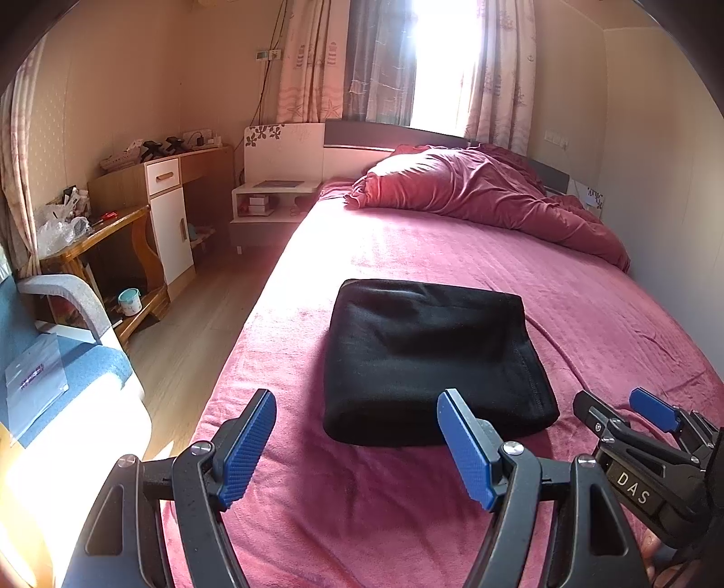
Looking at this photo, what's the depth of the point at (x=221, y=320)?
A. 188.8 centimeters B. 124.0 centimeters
B
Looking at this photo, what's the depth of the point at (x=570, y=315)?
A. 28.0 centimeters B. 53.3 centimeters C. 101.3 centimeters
B
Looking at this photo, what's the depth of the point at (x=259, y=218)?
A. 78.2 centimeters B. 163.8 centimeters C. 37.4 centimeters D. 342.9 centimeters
B
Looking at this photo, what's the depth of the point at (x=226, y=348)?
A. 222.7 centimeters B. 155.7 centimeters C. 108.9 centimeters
C
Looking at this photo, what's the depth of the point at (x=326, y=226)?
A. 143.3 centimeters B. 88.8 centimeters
B
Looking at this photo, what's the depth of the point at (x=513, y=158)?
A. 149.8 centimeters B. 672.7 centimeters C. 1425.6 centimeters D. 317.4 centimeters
A
